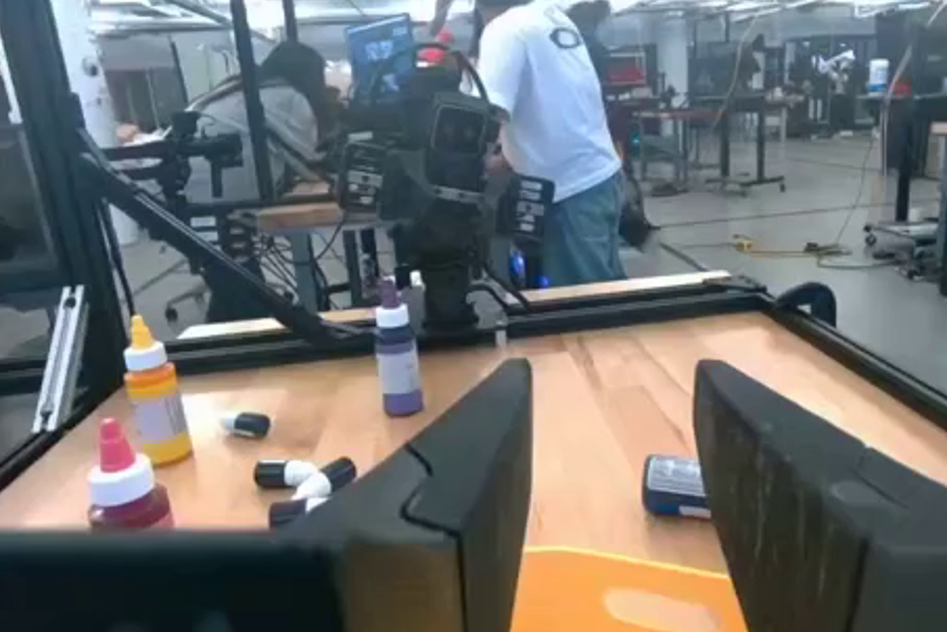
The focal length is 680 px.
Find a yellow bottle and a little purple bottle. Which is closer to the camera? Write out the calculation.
Yellow bottle: pixel (149, 379), depth ~ 51.7 cm
Little purple bottle: pixel (396, 337), depth ~ 57.7 cm
Comparison: 51.7 < 57.7
Answer: yellow bottle
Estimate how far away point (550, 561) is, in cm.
28.7
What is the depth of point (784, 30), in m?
5.19
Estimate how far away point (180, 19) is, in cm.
419.6
